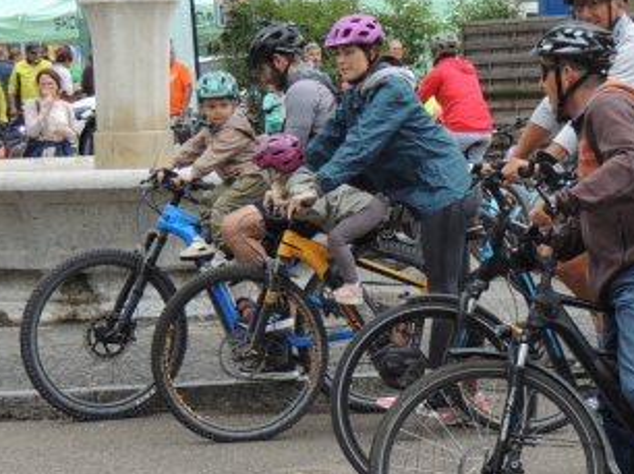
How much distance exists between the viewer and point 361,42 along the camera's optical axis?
895 centimetres

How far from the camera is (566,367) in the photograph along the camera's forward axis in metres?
6.58

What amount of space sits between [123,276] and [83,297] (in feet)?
0.68

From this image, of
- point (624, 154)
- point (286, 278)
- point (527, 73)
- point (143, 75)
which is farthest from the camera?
point (527, 73)

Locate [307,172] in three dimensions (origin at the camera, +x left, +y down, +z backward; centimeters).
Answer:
(4, -27, -902)

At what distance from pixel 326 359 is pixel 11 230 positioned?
388 centimetres

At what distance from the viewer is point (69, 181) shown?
12.1m

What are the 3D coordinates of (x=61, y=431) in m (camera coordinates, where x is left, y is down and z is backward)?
(1.15, 0.87, -9.58)

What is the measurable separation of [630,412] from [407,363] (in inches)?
63.1

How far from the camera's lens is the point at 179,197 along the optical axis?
9.83 meters

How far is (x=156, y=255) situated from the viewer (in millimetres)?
9466

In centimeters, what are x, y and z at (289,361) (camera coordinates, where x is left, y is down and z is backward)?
(12, 54, -919)

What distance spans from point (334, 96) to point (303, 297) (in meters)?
1.67

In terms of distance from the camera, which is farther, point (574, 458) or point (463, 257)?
point (463, 257)

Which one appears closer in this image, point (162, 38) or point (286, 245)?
point (286, 245)

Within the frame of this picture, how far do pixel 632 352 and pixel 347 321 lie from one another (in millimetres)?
2986

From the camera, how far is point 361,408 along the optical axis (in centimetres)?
788

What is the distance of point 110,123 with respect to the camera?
14.2 m

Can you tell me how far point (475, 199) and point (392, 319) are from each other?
1.60 meters

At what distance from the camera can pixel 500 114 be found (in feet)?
87.9

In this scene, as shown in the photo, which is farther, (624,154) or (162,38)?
(162,38)

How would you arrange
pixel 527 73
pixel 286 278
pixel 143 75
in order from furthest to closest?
pixel 527 73
pixel 143 75
pixel 286 278

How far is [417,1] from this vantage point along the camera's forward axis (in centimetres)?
3451
